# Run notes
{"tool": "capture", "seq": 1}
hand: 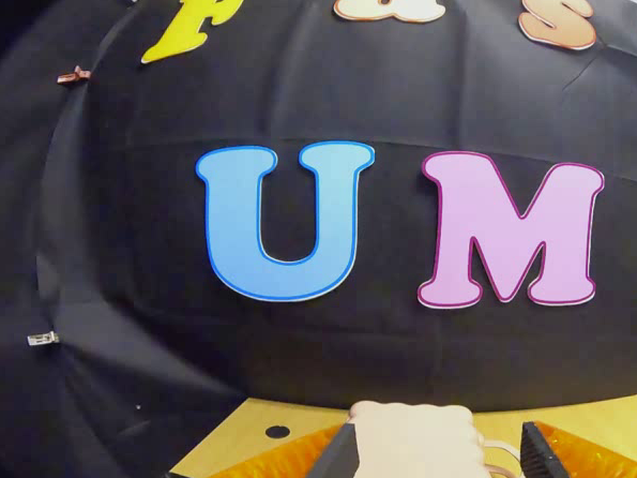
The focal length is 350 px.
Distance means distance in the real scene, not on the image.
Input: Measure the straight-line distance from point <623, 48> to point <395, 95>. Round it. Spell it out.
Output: sixty centimetres
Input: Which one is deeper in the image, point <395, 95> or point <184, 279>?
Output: point <184, 279>
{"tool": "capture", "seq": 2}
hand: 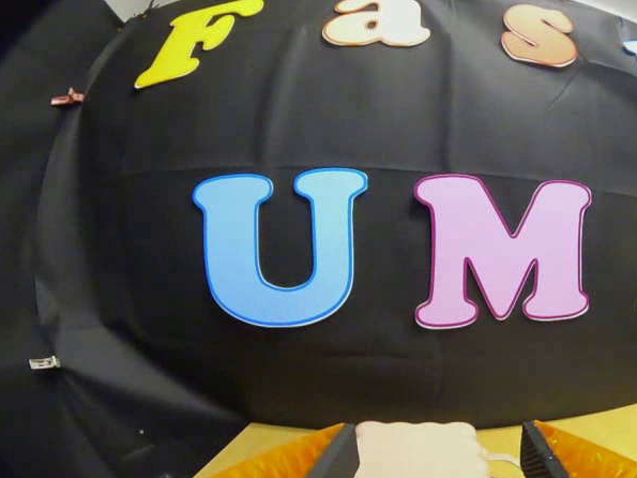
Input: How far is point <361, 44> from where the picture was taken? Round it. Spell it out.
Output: sixty-four centimetres
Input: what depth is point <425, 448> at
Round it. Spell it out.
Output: forty-one centimetres
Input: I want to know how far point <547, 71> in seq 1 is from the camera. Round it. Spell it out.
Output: fifty-two centimetres
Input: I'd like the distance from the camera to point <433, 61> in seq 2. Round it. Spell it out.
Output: sixty-one centimetres
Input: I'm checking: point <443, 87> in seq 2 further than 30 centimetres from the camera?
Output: yes
